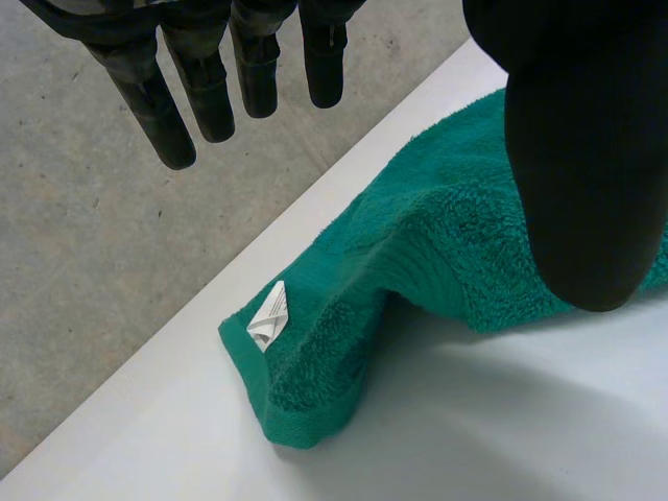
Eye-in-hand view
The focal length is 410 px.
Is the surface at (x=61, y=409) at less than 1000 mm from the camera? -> yes
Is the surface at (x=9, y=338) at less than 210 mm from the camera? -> no
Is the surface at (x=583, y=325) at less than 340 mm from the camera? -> yes
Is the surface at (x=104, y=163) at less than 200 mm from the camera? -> no
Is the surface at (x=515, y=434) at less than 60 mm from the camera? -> no
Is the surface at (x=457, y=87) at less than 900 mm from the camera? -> yes
